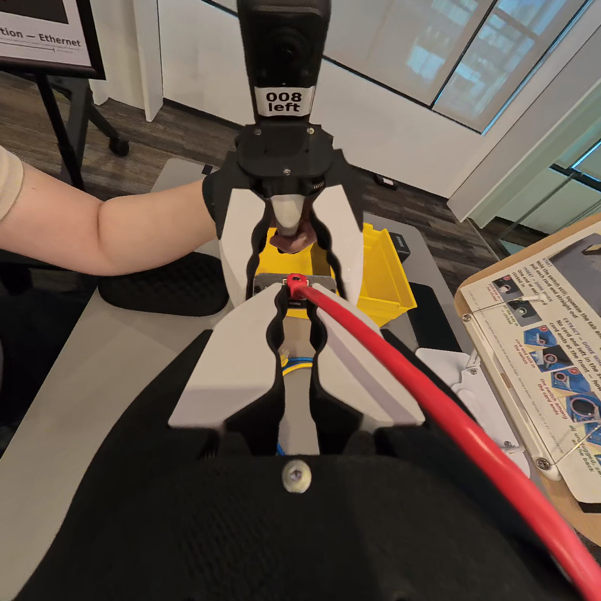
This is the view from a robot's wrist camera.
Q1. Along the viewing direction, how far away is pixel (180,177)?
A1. 58.7 cm

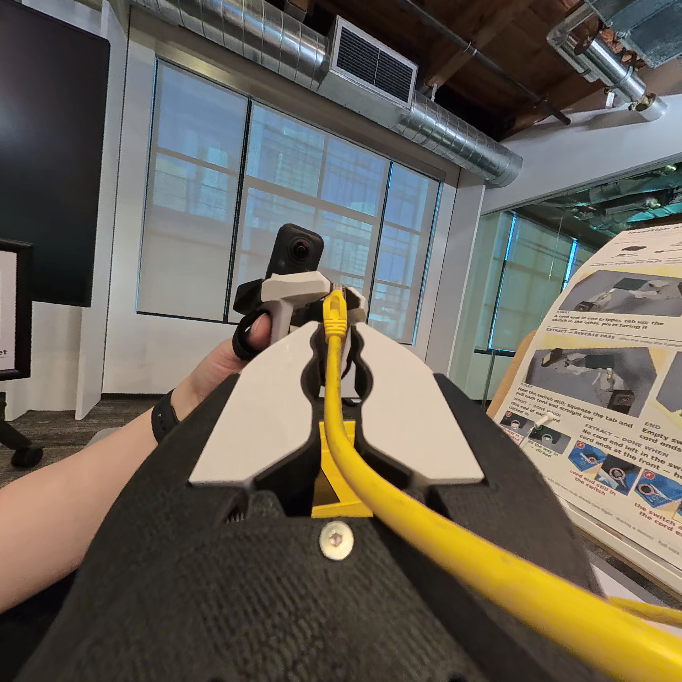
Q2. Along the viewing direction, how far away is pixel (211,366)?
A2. 22.3 cm

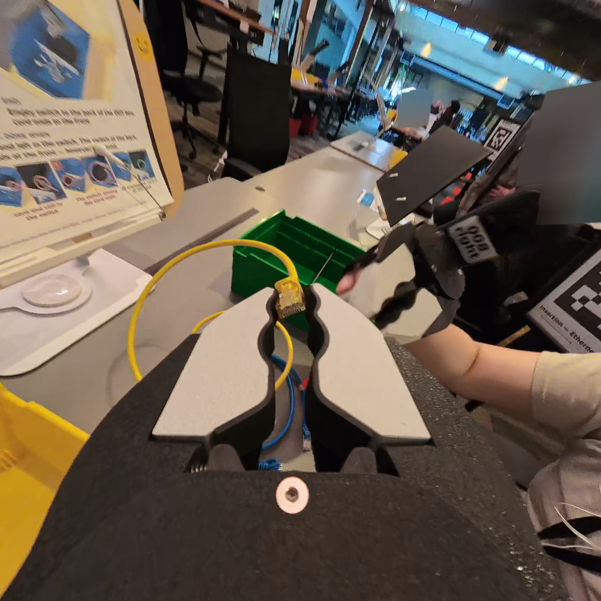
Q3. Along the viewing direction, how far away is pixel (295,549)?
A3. 4.2 cm

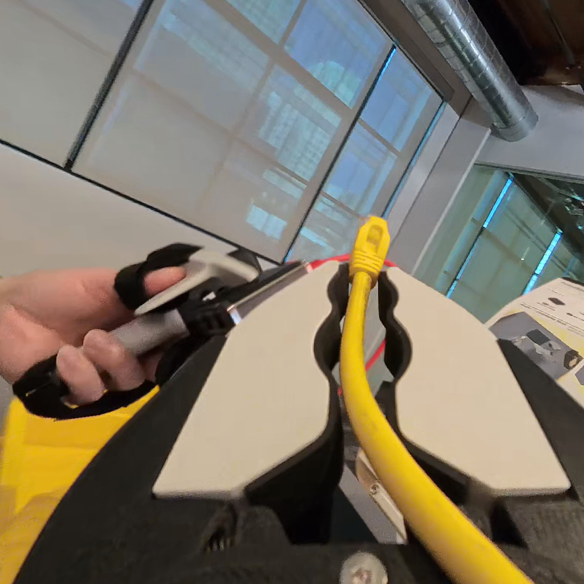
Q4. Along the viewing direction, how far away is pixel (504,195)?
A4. 438.1 cm

